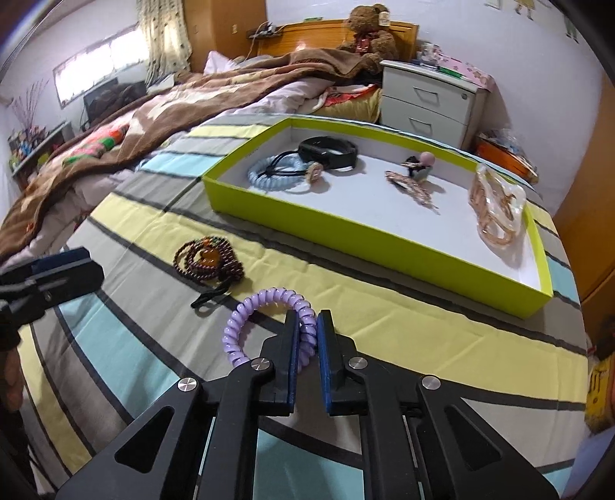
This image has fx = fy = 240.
Operator: Give me the depth of point x=243, y=302. Tell me briefly.
Robot: Point x=243, y=302 is at a depth of 13 cm.
Operator: In three-dimensional space, how far apart are point x=462, y=298 and point x=218, y=452? Tell me briefly.
Robot: Going straight from point x=462, y=298 to point x=218, y=452 covers 16 cm.
Operator: From the camera, how far is point x=218, y=452? Tell me briefly.
Robot: Looking through the camera, point x=218, y=452 is about 4 cm away.
